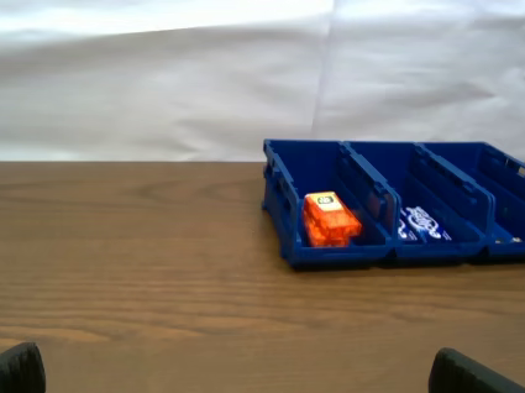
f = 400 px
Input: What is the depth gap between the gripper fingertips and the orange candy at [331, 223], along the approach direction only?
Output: The orange candy at [331, 223] is 0.291 metres ahead.
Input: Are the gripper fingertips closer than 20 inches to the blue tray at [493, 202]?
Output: yes
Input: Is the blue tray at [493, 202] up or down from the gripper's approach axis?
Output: In the gripper frame, pointing straight at the blue tray at [493, 202] requires the gripper to move down.
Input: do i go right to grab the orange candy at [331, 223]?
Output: yes
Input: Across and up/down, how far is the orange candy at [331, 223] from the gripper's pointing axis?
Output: Move the gripper 0.083 metres right and 0.103 metres down.
